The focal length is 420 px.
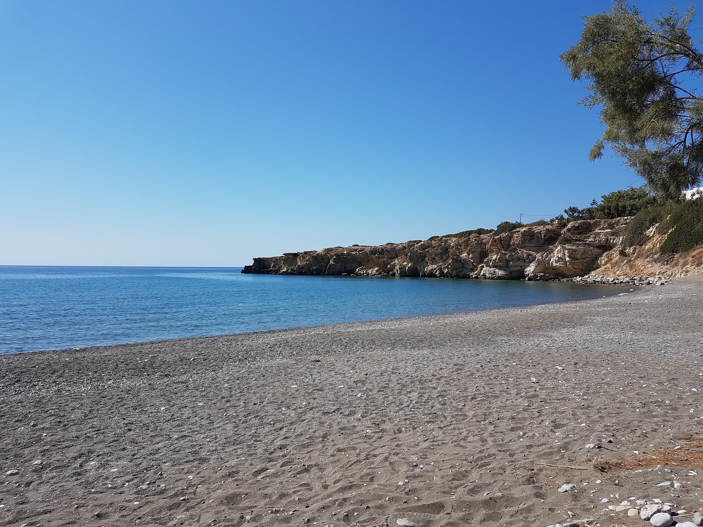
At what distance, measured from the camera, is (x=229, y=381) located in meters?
11.0

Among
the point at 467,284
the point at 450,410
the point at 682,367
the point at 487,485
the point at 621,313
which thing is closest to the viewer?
the point at 487,485

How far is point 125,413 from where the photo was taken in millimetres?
8508

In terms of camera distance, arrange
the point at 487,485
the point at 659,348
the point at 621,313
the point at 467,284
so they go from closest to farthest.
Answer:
the point at 487,485 < the point at 659,348 < the point at 621,313 < the point at 467,284

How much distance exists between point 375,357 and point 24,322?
85.2ft

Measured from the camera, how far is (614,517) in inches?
148

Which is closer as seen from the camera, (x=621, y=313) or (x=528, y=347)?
(x=528, y=347)

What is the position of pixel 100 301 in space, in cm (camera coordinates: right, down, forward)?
(-2616, 391, 4331)

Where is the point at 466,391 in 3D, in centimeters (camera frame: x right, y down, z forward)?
(247, 274, 891)

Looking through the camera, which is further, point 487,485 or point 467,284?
point 467,284

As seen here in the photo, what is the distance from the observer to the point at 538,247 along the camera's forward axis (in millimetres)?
78750

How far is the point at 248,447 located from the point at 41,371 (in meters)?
10.4

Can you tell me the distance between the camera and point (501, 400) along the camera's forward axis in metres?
8.08

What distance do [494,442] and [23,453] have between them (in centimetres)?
728

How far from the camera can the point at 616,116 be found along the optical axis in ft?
22.8

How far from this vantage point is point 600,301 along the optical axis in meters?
32.3

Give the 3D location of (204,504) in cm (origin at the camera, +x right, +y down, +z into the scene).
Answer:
(-169, 278, 479)

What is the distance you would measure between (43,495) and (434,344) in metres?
12.8

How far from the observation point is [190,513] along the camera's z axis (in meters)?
4.63

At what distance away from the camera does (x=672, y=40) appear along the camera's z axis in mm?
5762

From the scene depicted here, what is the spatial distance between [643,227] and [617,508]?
70.9 meters

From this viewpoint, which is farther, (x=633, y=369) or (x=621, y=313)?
(x=621, y=313)

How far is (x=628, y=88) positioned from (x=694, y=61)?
889mm
